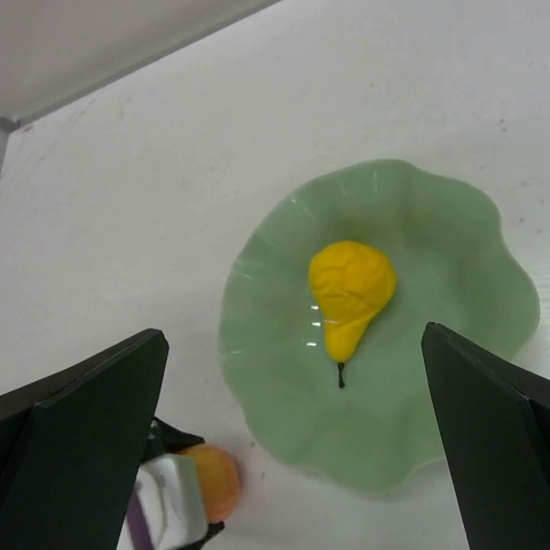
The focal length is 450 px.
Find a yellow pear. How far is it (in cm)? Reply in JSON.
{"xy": [350, 274], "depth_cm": 32.2}
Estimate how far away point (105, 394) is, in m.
0.11
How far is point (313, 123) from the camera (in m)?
0.45
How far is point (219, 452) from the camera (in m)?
0.36
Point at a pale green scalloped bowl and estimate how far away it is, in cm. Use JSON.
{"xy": [366, 434], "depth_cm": 31.7}
